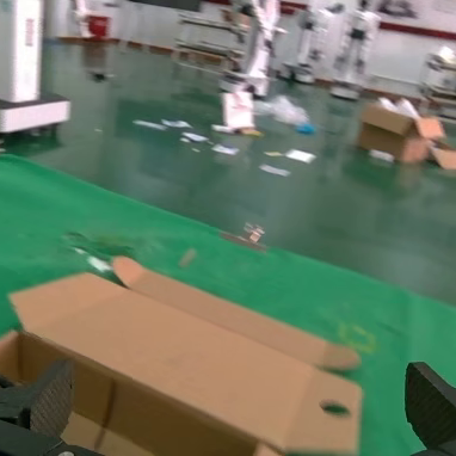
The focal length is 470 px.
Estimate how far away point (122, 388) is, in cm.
36.6
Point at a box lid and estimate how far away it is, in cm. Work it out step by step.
Location: (210, 369)
Edges: (21, 291), (359, 434)
Size in pixels = sqrt((359 - 21)^2 + (434 - 291)^2) = 367 px
Physical size: about 32.4 cm
Distance = focal length * physical size / size in pixels = 470 * 32.4 / 367 = 41.5 cm
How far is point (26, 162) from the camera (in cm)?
87.6
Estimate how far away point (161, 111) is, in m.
4.34
